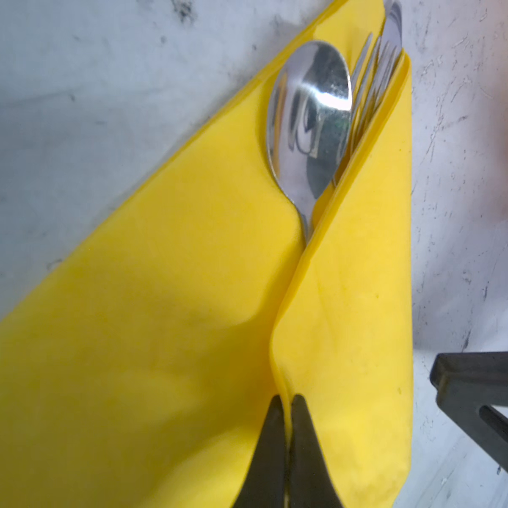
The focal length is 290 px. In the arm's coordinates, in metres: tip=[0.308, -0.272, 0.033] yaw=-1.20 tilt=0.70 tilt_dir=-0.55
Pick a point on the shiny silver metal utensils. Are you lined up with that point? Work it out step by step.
Shiny silver metal utensils: pixel (309, 119)
Where the gripper would land, going straight down: (268, 397)
Error right in the picture ≈ 0.006 m
Error up in the picture ≈ 0.089 m
Picture right, in the arm's axes = (cos(yaw), sin(yaw)) = (cos(-1.20), sin(-1.20)) = (0.362, -0.932)
Picture up, in the arm's axes = (-sin(yaw), cos(yaw)) = (0.932, 0.362)
Move = error right × picture right + error up × picture up = 0.006 × (0.362, -0.932) + 0.089 × (0.932, 0.362) = (0.085, 0.027) m
New position = tip + move = (0.308, -0.272) + (0.085, 0.027) = (0.393, -0.245) m
Distance to move = √(0.085² + 0.027²) = 0.089 m
Lined up (within 0.02 m)? 0.089 ≥ 0.02, so no
